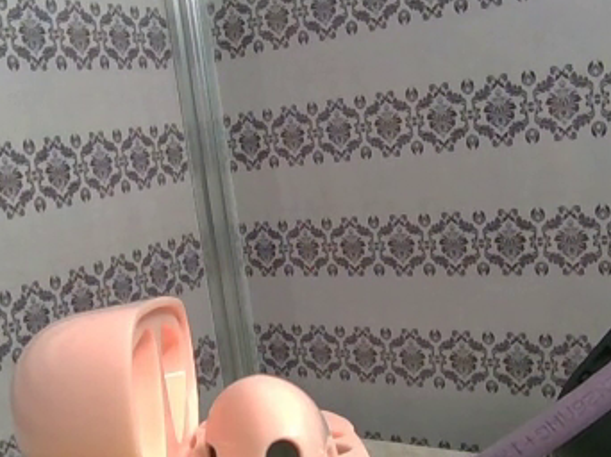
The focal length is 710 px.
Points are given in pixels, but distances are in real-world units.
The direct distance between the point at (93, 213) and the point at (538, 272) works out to 46.2 cm.
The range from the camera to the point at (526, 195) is 70.9 cm.
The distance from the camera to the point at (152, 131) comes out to 81.5 cm.
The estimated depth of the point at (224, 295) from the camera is 89.5 cm.
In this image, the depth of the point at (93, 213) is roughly 73.2 cm.
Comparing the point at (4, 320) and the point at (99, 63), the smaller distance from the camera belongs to the point at (4, 320).
